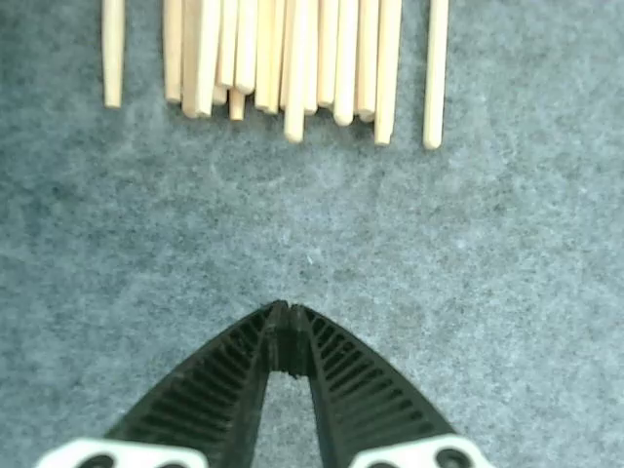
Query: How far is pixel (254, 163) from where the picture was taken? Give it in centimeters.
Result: 13.3 cm
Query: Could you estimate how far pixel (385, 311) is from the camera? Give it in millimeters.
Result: 139 mm
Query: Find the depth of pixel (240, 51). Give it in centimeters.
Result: 12.3 cm
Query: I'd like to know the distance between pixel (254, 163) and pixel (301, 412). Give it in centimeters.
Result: 7.7 cm
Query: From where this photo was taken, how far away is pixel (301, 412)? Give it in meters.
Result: 0.133 m
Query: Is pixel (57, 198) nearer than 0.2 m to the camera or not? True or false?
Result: true
